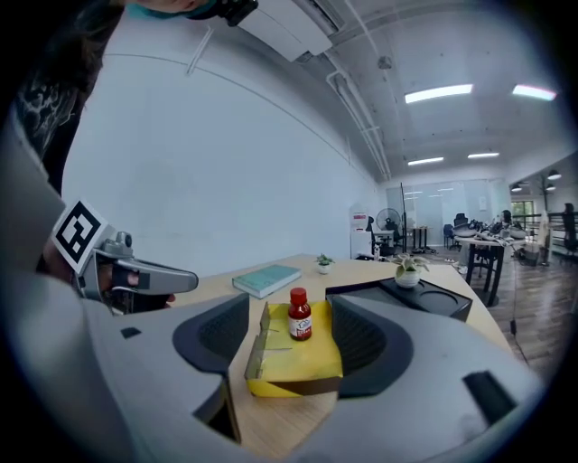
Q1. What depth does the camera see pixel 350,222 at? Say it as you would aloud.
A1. Two hundred seventeen centimetres

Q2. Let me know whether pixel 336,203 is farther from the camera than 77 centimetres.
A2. Yes

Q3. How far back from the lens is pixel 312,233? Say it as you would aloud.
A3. One hundred thirty-six centimetres

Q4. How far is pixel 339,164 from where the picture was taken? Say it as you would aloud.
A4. Two hundred three centimetres

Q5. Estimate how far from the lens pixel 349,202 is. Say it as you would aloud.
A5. Two hundred twenty-two centimetres

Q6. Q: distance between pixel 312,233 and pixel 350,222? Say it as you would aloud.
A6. One hundred fifteen centimetres

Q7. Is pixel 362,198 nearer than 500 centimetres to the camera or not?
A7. Yes

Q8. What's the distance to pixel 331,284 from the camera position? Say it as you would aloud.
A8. Fifty centimetres

